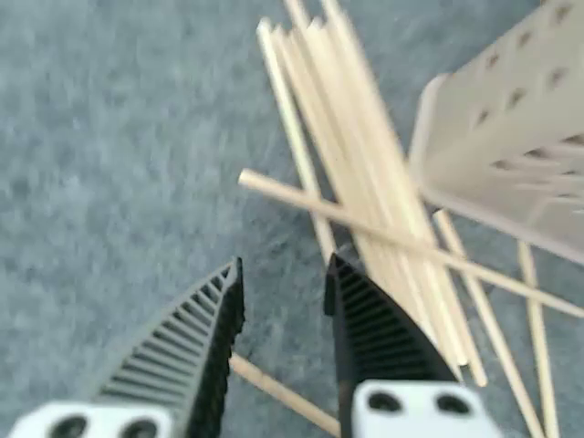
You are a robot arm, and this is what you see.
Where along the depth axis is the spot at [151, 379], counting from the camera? 3.3 inches
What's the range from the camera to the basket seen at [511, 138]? 5.8 inches
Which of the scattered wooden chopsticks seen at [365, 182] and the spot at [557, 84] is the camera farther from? The scattered wooden chopsticks seen at [365, 182]
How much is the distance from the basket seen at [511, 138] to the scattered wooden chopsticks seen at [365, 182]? 2.5 inches
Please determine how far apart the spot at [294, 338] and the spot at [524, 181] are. 4.5 inches
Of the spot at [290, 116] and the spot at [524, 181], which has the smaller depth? The spot at [524, 181]
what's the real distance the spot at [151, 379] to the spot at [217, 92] 5.3 inches
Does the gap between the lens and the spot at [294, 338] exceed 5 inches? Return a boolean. True
